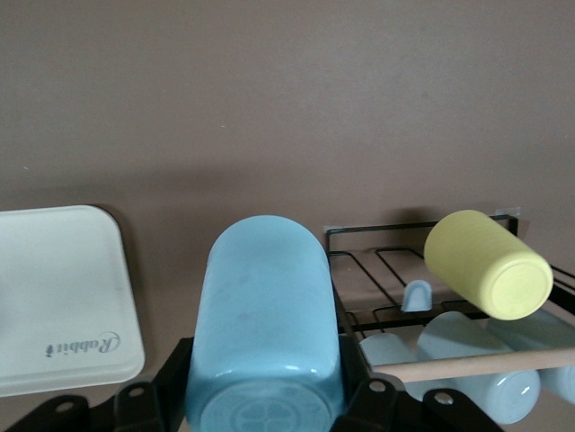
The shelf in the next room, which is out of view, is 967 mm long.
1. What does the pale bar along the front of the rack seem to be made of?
Wood, by the look of it
2. Say the depth of the spot @ (502, 396). [cm] A rough figure will do.
29 cm
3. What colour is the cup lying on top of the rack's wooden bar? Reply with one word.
Yellow
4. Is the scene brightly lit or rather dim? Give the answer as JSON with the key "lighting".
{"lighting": "dim"}
5. Can you tell me which is farther away, the spot at (392, 235) or the blue cup @ (266, 334)?
the spot at (392, 235)
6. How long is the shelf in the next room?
967 mm
7. Is the spot at (219, 80) or the spot at (209, 383) the nearer one?
the spot at (209, 383)
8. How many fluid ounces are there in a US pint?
There are 16 US fluid ounces in a US pint.
